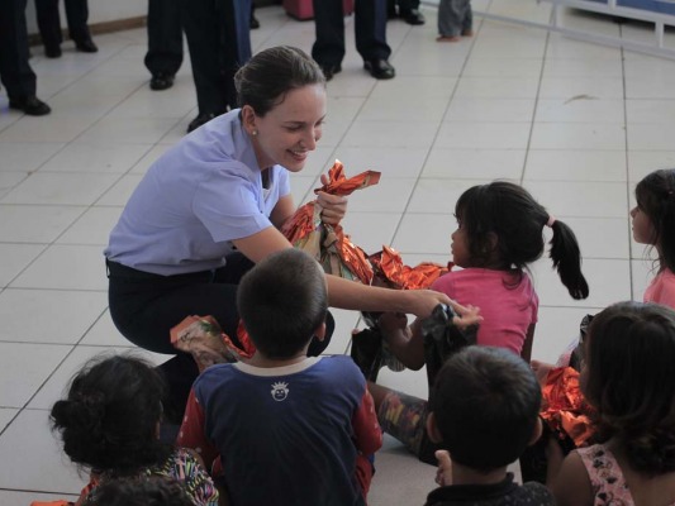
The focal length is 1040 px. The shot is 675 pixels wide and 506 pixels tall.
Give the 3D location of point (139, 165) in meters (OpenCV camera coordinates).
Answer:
(-0.83, -0.37, 4.35)

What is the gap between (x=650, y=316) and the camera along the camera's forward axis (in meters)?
1.70

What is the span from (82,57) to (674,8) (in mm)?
3367

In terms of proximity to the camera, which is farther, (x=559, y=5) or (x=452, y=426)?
(x=559, y=5)

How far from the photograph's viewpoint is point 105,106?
16.9ft

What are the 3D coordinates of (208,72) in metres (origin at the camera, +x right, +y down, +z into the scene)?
(-0.58, -0.82, 4.70)

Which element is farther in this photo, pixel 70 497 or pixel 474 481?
pixel 70 497

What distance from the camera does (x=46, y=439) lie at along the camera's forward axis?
252cm

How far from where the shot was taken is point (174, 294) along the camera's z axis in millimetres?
2418

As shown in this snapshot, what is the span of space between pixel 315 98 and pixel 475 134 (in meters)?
2.32

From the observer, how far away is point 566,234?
2295 millimetres

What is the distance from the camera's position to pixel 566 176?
3946 millimetres

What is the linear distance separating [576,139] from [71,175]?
2101 mm

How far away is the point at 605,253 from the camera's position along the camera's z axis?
329cm

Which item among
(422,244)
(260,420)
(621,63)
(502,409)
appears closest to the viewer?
(502,409)

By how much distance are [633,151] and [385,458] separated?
88.9 inches

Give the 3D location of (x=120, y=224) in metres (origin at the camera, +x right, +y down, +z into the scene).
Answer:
(-0.52, -0.07, 2.48)

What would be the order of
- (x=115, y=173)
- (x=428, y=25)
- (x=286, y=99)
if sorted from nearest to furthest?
(x=286, y=99) → (x=115, y=173) → (x=428, y=25)

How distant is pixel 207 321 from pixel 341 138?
2390mm

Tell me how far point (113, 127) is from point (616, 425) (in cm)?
360

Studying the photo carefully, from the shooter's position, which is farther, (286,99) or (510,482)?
(286,99)

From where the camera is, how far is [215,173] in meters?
2.26

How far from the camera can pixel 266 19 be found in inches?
263
